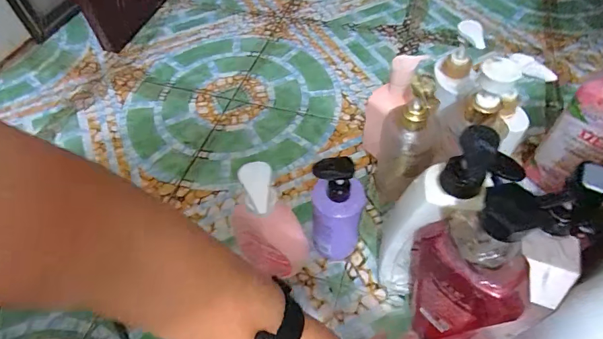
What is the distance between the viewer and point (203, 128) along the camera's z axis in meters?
0.701

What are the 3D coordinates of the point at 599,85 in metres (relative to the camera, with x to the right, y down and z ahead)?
(0.358, -0.101, 0.453)

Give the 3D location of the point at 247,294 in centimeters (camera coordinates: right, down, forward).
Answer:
(-3.3, 7.8, 23.5)

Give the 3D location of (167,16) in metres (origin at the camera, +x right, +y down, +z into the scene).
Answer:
(-0.356, -0.406, 1.000)

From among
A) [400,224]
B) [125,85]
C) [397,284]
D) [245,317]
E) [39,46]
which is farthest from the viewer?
[39,46]

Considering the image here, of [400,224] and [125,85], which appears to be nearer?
[400,224]

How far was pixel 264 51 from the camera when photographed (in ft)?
2.852

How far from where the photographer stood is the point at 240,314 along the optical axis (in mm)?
232

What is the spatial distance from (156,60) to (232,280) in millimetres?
759

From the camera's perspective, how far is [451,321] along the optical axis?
0.360 m

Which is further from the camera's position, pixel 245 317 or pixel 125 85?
pixel 125 85

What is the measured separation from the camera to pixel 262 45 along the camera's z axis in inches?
35.12

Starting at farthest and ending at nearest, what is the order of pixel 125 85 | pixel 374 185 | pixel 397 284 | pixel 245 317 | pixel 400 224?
pixel 125 85 → pixel 374 185 → pixel 397 284 → pixel 400 224 → pixel 245 317

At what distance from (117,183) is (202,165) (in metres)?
0.423

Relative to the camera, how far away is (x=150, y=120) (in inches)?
28.44

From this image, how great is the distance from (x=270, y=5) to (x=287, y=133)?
53.3 centimetres

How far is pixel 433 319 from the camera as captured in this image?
390mm

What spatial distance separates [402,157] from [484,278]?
24.4 cm

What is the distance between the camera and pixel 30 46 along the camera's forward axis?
940mm

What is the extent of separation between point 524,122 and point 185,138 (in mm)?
532

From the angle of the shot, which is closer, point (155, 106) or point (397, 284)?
point (397, 284)

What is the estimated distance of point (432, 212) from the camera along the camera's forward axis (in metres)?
0.333

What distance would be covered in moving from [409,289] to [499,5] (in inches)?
30.76
